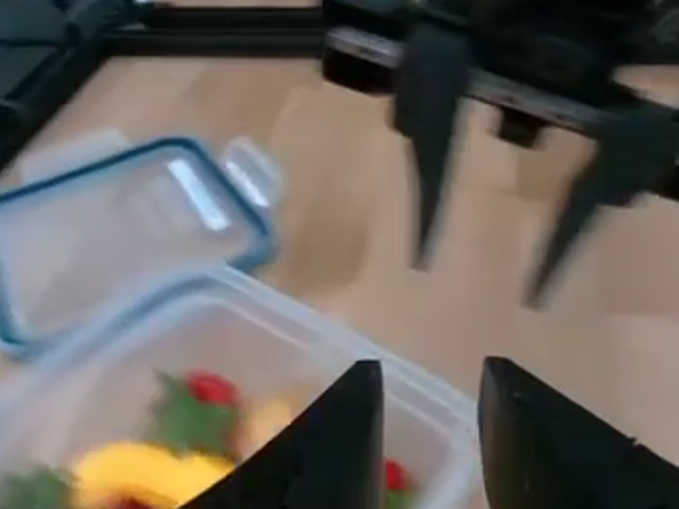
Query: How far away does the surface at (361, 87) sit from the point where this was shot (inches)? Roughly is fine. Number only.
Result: 11
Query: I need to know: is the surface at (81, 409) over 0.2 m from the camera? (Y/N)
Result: Y
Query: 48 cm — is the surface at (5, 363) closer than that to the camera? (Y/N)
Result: Y
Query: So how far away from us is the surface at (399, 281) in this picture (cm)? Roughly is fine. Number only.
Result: 38
